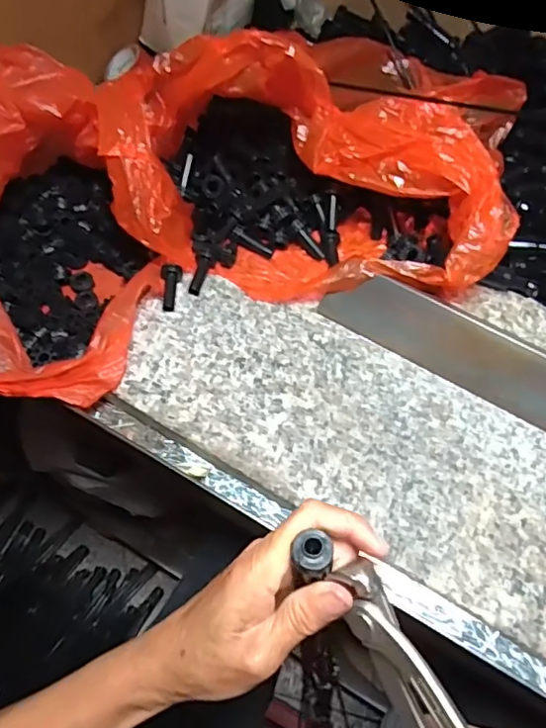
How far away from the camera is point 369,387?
1.415 feet

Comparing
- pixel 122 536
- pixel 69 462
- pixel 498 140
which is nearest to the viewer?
pixel 498 140

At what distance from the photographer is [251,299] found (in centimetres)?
46.5

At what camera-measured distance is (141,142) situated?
42.8 centimetres

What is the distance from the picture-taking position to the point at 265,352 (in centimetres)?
44.0

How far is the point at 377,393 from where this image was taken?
42.9 cm

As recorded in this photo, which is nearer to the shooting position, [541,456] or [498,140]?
[541,456]

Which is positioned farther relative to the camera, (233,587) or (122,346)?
(122,346)

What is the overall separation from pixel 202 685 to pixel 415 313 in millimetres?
299

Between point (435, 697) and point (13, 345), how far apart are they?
1.157 ft

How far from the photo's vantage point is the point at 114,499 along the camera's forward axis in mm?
731

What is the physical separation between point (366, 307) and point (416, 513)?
163 mm

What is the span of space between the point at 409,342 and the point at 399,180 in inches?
4.98

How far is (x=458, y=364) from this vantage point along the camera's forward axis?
435mm

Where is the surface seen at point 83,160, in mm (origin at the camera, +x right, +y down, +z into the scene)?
(-162, -174, 486)

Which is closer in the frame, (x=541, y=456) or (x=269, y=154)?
(x=541, y=456)

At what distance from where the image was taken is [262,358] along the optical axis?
1.436 ft

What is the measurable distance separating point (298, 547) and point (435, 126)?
34.1cm

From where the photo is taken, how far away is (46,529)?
1097 millimetres

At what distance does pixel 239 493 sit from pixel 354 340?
0.488 feet

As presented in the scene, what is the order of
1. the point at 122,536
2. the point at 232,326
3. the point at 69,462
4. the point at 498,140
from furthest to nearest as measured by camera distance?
the point at 122,536, the point at 69,462, the point at 498,140, the point at 232,326

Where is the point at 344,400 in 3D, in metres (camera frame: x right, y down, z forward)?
(0.054, 0.027, 0.424)

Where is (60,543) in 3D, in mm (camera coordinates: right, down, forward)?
(-410, 347, 1094)
